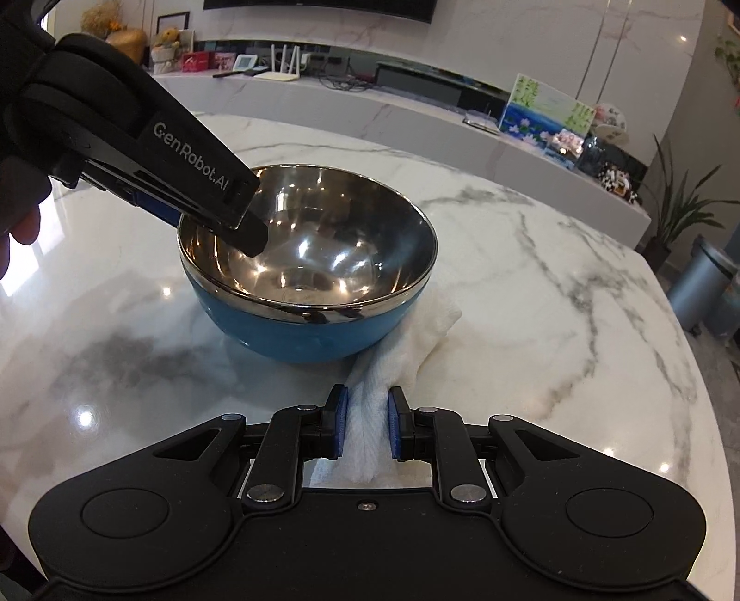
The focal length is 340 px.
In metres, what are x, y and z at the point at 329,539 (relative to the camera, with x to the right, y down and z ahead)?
(-0.006, 0.036, 0.046)

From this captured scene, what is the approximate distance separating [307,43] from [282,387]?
1.74 meters

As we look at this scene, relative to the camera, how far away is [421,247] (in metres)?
0.16

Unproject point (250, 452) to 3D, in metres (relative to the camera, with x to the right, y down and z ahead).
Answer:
(-0.031, 0.037, 0.083)

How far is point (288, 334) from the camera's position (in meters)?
0.13

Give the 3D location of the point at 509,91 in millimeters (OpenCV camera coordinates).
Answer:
(626, -971, 1210)

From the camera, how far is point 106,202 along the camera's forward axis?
261 mm

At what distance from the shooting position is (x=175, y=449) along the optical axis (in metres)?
0.07

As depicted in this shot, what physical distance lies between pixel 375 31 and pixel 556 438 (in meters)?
1.70

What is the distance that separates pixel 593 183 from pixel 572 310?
4.138ft

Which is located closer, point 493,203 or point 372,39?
point 493,203

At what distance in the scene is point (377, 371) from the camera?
0.14 m

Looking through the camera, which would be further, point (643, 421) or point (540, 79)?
point (540, 79)

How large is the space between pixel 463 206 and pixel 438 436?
344mm

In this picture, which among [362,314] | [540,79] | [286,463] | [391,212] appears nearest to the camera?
[286,463]

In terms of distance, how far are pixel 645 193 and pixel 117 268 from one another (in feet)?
6.20

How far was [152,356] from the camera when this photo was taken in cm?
16.9

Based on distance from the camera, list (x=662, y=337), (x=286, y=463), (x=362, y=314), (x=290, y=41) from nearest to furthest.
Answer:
1. (x=286, y=463)
2. (x=362, y=314)
3. (x=662, y=337)
4. (x=290, y=41)

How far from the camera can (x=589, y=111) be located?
1104 millimetres

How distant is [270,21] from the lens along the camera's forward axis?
121.4cm

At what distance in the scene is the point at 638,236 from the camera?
116.6 centimetres

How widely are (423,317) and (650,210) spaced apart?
5.766ft

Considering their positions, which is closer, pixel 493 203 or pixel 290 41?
pixel 493 203
